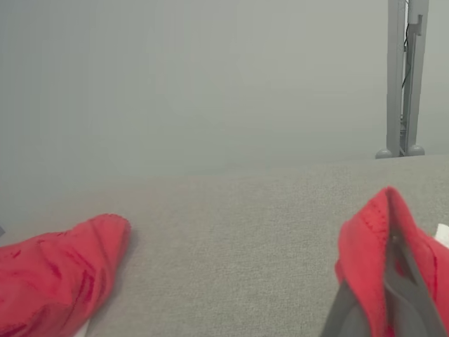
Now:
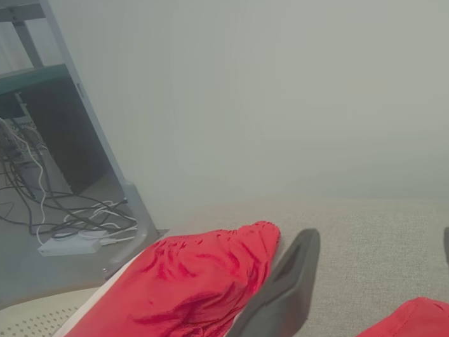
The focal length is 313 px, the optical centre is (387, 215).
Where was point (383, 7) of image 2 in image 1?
out of view
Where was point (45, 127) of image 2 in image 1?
out of view
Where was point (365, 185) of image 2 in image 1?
[261, 154]
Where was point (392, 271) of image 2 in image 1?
[274, 253]
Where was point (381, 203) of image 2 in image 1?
[267, 174]
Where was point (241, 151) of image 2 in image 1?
[96, 128]
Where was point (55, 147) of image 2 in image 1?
out of view
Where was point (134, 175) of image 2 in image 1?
out of view
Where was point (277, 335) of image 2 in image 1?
on the gripper
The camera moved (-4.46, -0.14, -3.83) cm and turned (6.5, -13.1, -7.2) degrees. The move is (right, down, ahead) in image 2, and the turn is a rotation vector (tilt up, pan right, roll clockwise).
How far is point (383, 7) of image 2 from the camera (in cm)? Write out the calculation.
In image 1: out of view, so can't triangulate
Estimated depth ~ 57.2 cm
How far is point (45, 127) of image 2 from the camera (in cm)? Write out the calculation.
In image 1: out of view, so can't triangulate
Estimated depth ~ 122.0 cm
